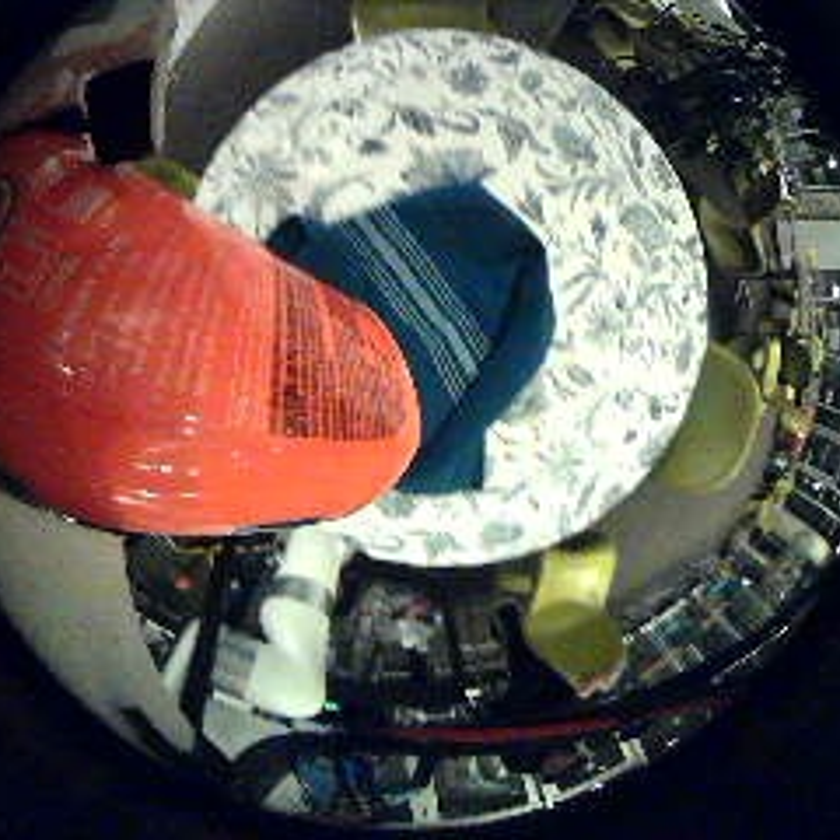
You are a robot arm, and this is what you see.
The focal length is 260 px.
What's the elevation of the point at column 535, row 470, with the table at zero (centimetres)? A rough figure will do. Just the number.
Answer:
0
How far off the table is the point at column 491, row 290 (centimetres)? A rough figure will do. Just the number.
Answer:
3
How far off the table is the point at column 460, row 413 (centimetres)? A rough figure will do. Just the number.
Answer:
3
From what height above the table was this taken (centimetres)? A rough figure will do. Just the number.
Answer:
31
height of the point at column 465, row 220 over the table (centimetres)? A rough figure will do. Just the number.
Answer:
2
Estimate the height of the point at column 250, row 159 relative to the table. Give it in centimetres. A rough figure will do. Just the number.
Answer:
0
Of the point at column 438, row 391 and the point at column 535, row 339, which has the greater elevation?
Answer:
point at column 535, row 339
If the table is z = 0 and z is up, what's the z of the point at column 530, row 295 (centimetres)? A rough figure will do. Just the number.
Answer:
5
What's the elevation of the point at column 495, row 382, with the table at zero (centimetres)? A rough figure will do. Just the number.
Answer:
4
